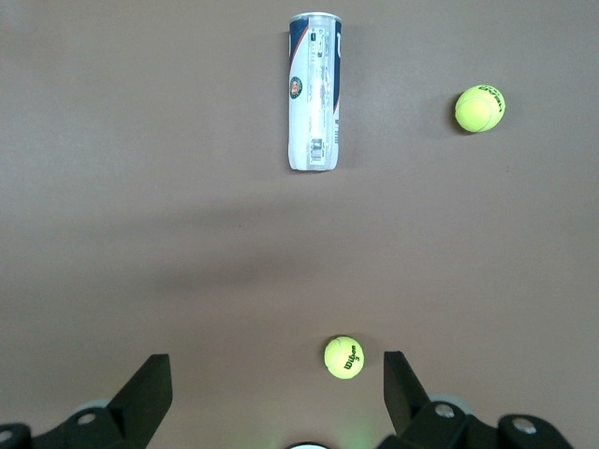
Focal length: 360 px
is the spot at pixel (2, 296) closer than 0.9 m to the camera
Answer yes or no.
Yes
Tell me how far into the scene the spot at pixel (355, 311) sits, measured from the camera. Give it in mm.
About 648 mm
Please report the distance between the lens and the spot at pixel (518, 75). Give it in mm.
About 557 mm
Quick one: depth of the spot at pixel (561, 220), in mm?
About 603 mm
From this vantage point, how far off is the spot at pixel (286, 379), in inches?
About 26.8 in
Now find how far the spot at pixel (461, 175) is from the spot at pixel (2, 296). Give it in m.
About 0.840 m
